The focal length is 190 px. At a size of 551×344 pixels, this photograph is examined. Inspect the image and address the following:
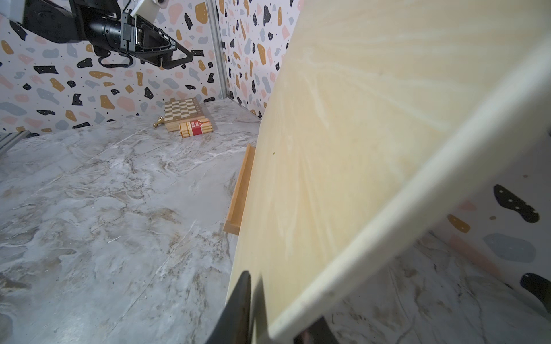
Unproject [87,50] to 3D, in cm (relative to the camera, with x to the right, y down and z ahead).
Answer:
(-64.7, -39.4, 67.5)

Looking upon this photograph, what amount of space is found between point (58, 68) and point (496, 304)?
116.5 centimetres

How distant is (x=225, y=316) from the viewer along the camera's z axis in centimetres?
6.6

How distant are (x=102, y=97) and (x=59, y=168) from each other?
40.6cm

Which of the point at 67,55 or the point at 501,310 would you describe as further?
the point at 67,55

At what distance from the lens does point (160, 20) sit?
28.76 inches

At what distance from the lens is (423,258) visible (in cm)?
24.6

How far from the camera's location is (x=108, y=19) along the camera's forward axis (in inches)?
15.84

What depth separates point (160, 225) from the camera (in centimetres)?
31.0

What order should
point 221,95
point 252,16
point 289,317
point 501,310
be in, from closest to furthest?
point 289,317
point 501,310
point 252,16
point 221,95

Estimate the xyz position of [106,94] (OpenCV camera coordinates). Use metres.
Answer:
(-0.639, -0.275, 0.747)

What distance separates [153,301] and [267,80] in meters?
0.563

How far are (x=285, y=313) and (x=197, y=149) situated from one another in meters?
0.496

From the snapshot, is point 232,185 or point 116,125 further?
point 116,125

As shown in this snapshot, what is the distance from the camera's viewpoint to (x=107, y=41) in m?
0.410

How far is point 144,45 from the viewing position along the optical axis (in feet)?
1.225

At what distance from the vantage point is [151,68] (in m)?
0.778
